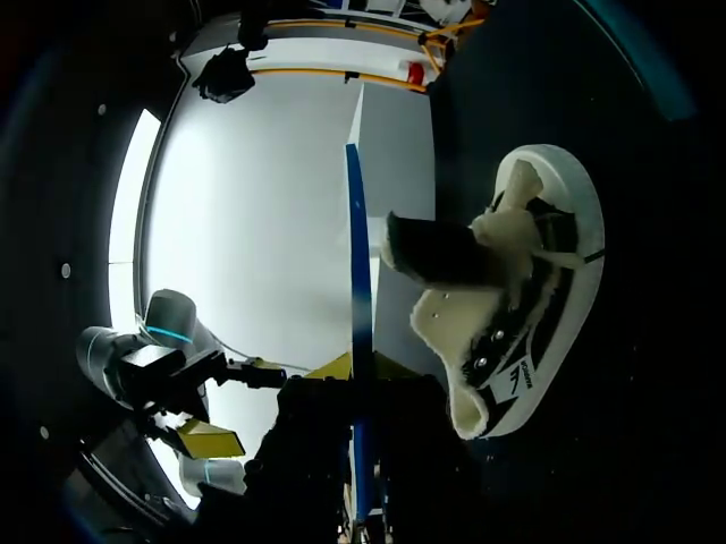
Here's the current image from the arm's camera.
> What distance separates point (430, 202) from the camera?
38.9 centimeters.
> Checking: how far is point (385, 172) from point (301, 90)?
177.2 centimeters.
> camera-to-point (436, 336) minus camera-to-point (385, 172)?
-19.2 centimeters.
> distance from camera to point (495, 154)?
22.7 centimeters.
